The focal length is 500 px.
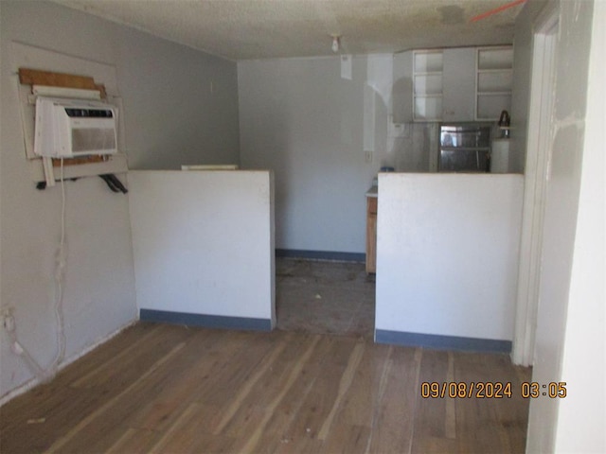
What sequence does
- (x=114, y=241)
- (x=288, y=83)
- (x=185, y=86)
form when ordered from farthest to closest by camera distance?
(x=288, y=83)
(x=185, y=86)
(x=114, y=241)

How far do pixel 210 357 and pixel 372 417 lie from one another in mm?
1165

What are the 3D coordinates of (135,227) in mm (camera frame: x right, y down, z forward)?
(-1220, 3, 3625)

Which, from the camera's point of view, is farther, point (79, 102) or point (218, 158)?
point (218, 158)

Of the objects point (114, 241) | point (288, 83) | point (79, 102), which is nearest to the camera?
point (79, 102)

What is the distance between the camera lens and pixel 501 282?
304 centimetres

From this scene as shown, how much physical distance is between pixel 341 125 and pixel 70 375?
3.46 m

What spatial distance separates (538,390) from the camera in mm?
1623

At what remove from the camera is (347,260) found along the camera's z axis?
213 inches

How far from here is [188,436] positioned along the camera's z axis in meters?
2.31

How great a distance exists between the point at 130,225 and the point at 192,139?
1.14 meters

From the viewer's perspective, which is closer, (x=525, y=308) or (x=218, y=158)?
(x=525, y=308)

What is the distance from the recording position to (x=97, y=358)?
3127 mm

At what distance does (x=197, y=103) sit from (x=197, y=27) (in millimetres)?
961

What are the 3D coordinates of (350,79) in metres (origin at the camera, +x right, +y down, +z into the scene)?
(0.49, -1.50, 5.05)

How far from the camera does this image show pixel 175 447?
223 cm

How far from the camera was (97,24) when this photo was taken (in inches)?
124

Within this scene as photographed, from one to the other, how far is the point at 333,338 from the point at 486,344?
3.24 feet

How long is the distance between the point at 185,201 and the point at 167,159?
65 centimetres

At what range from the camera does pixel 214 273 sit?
3568 mm

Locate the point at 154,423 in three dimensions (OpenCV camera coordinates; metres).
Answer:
(-0.72, 0.96, 2.43)

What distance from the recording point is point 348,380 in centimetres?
283
